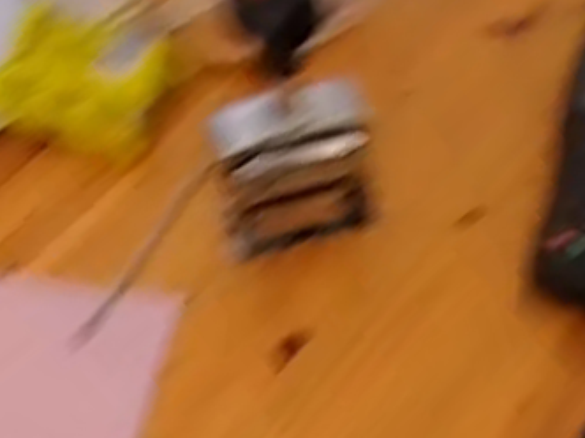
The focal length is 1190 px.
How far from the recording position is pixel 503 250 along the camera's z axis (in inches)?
20.75

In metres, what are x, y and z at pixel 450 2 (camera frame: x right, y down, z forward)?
(0.082, -0.113, 0.617)

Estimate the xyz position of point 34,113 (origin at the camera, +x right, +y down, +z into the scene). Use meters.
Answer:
(-0.119, -0.049, 0.573)

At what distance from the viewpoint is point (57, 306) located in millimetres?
526

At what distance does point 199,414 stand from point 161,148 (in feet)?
0.472

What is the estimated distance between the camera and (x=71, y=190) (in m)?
0.566

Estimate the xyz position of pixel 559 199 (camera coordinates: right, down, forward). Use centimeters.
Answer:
(11.6, -0.9, 50.6)

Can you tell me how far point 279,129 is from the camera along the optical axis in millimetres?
490

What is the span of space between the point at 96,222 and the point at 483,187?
18.1 centimetres

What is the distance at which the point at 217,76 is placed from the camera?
57.8cm

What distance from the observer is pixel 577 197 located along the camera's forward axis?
0.505 m

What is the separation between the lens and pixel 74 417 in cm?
49.2

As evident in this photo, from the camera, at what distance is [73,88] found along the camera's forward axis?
0.576 meters

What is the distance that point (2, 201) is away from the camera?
22.13 inches
